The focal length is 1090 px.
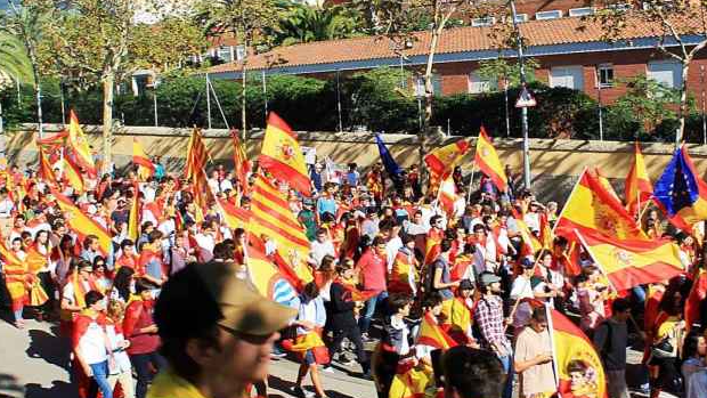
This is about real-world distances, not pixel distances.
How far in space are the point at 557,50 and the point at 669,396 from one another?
26.5m

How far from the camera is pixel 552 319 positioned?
7.74m

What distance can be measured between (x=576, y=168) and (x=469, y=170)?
272 cm

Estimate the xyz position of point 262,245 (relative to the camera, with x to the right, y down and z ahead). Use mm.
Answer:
(-1105, 569, 13434)

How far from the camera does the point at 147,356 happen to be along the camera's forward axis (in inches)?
410

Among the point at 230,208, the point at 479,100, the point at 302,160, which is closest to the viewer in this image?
the point at 230,208

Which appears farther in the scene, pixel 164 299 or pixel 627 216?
pixel 627 216

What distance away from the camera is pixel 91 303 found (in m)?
10.3

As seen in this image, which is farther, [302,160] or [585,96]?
[585,96]

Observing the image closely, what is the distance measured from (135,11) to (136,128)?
30.1 feet

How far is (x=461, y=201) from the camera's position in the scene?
1918 centimetres

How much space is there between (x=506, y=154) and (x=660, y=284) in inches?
669

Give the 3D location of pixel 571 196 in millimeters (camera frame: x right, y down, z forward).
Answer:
(2577, -25, 12687)

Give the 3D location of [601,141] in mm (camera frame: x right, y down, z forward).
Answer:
(6197, -1420, 26769)

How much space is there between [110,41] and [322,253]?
2253 cm

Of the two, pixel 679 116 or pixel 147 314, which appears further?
pixel 679 116

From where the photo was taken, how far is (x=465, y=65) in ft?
133

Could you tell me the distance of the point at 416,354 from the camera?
9.11 m

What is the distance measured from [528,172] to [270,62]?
16436 mm

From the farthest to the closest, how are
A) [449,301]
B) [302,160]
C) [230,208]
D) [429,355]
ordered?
1. [302,160]
2. [230,208]
3. [449,301]
4. [429,355]

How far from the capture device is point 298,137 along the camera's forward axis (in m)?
35.9

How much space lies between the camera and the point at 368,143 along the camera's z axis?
3366 cm

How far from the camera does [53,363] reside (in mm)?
13558
